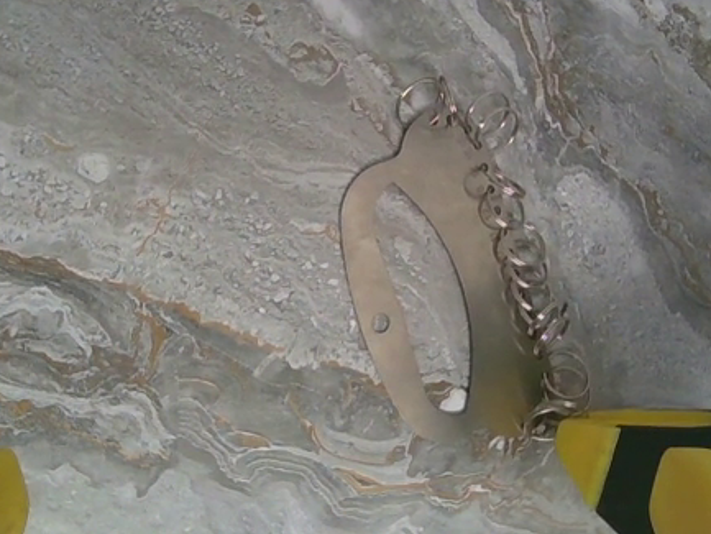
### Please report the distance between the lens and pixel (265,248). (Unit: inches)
~9.7 in

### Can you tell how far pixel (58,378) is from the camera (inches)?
~8.5 in

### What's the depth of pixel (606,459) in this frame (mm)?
~263 mm

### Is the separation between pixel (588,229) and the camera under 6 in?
No

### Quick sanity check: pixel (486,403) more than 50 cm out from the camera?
No

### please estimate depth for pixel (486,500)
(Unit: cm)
~29.4 cm

